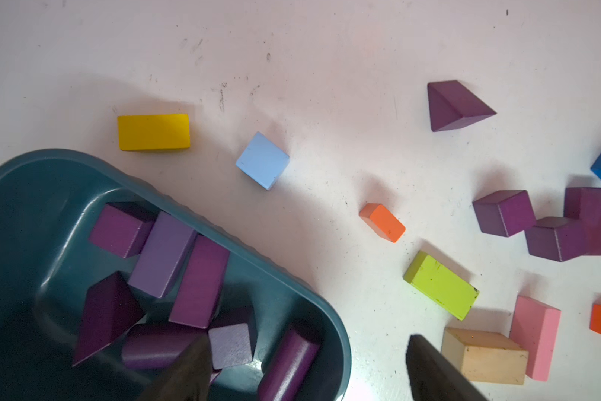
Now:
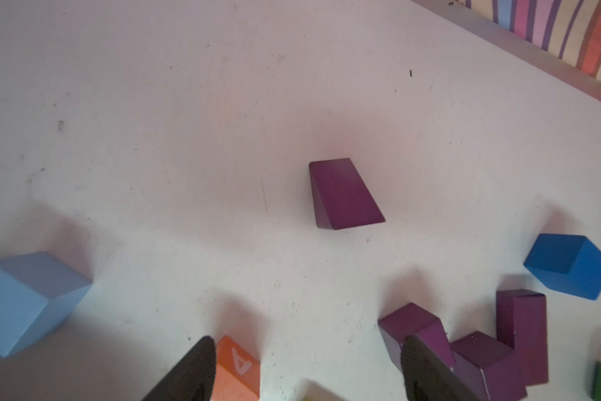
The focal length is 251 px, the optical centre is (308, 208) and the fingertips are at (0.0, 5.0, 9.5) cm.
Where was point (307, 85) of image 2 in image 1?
[428, 25]
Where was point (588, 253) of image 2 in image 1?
out of view
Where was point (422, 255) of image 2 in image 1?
[508, 157]
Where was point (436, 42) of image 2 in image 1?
out of view
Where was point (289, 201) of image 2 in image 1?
[412, 112]
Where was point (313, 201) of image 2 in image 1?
[429, 112]
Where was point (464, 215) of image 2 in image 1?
[543, 127]
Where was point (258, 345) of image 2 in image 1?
[390, 211]
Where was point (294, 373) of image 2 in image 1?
[412, 233]
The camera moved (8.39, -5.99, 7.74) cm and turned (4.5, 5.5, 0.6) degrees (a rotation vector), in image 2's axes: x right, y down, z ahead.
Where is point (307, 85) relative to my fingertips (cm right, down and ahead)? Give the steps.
In image 1: (428, 25)
Lens distortion: small
Corrected for the turn = (428, 25) rotated by (-4.5, -5.5, -0.6) degrees = (393, 59)
Parallax in x = 393 − 307 = 86 px
Pixels from centre = 393 − 308 = 85 px
Depth = (focal length × move right − pixels from centre × move ahead) ÷ parallax = (251 × 8.39 − 85 × 7.74) ÷ 86 = (2105.89 − 657.9) ÷ 86 = 1447.99 ÷ 86 = 16.8 cm
Right of the camera ≈ 0.0 cm
Down from the camera ≈ -7.7 cm
From the fingertips = (right, down, depth) − fingertips = (0.0, -7.7, 16.8) − (0.0, 5.0, 9.5) = (0.0, -12.7, 7.3) cm
Between the fingers? no
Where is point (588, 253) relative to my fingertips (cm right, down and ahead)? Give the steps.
In image 1: out of view, so can't triangulate
Estimated depth ≈ 17.2 cm
Right of the camera ≈ 19.3 cm
Down from the camera ≈ 2.9 cm
From the fingertips = (right, down, depth) − fingertips = (19.3, 2.9, 17.2) − (0.0, 5.0, 9.5) = (19.3, -2.1, 7.7) cm
Between the fingers? no
